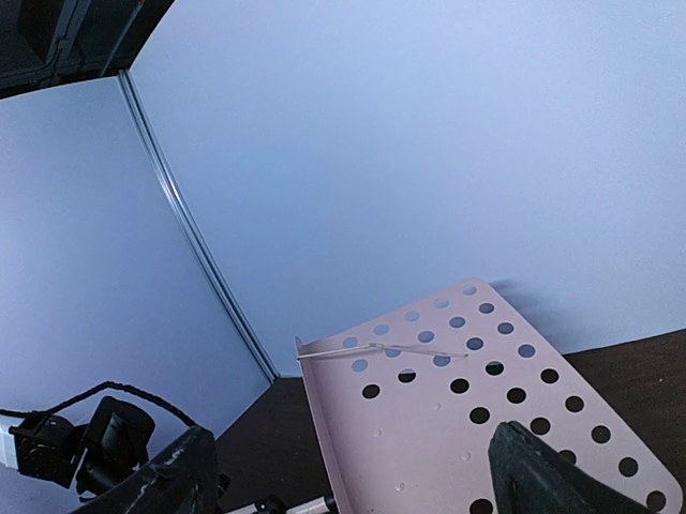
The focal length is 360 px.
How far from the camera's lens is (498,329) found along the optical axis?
38.8 centimetres

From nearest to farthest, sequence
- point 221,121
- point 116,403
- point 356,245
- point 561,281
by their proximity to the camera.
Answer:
point 116,403
point 561,281
point 356,245
point 221,121

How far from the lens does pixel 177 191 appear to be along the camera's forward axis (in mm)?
845

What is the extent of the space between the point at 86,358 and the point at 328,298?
534mm

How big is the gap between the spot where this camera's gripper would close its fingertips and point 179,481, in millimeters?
48

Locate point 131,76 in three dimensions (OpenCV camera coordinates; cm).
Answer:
(-59.1, -48.6, 79.0)

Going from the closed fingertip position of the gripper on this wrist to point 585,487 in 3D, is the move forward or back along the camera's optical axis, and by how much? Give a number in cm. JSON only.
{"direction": "back", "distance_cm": 4.1}

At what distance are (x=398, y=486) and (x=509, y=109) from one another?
455mm

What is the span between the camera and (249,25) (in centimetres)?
56.1

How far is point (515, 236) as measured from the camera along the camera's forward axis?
1.599 feet

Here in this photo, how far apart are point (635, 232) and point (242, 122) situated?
0.69m

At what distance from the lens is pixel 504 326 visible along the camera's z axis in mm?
389

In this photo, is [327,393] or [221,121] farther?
[221,121]

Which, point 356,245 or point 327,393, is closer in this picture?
point 327,393

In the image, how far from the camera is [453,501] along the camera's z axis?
24.0 centimetres

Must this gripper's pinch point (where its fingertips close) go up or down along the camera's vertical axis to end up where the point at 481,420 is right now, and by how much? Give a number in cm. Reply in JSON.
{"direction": "down", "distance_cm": 9.9}

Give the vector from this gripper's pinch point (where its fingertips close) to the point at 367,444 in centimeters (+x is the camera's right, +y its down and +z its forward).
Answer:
(1.7, 12.8, 22.5)

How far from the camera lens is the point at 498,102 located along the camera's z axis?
42.7 centimetres

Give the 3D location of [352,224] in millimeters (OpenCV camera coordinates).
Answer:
(7, -52, 624)

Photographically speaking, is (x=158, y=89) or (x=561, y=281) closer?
(x=561, y=281)

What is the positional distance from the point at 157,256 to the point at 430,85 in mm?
702

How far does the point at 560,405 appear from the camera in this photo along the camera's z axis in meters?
0.28

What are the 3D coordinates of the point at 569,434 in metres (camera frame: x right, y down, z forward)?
(0.192, 0.156, 0.249)

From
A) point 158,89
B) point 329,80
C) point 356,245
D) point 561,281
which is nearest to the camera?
point 561,281

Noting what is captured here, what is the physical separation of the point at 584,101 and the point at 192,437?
0.51 m

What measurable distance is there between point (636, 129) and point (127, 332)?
978 mm

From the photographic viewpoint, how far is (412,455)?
0.957ft
